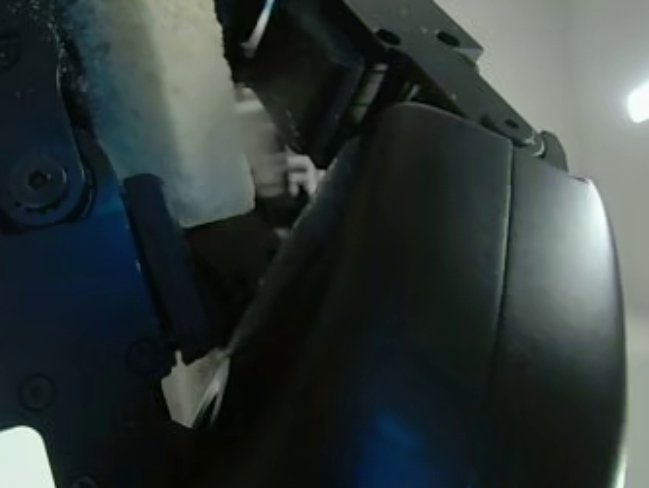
**Question:** What is the depth value of point (123, 244)? Measure in cm.
**Answer:** approximately 7.1cm

**Question:** Work out how far point (108, 485) is from point (92, 295). Measure in cm.
**Answer:** approximately 2.3cm

**Question:** How far away from the viewer does point (67, 389) sit? Measure in cm.
**Answer:** approximately 6.8cm

**Question:** Give the depth of point (92, 295) relative to the camera. Measure in cm.
**Answer:** approximately 7.0cm

**Question:** So how far away from us is point (10, 75) in this picture? Measure in cm.
**Answer:** approximately 6.9cm

